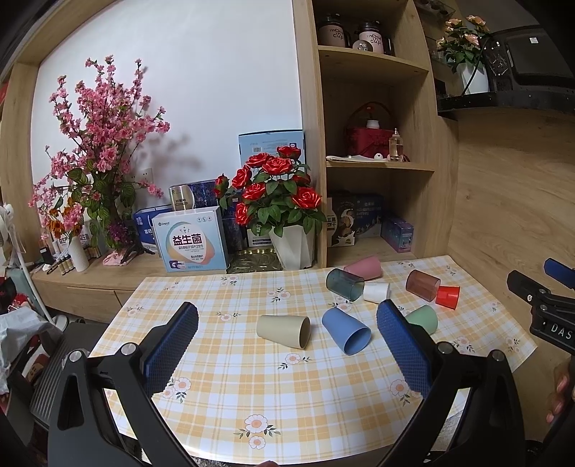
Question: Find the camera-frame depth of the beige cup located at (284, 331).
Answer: I'd say 41.7 centimetres.

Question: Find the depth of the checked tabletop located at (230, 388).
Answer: I'd say 34.1 centimetres.

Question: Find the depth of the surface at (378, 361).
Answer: I'd say 37.4 centimetres.

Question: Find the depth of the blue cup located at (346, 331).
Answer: I'd say 39.3 centimetres.

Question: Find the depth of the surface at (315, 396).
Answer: I'd say 32.1 centimetres.

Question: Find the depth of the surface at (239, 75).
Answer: I'd say 78.7 centimetres.

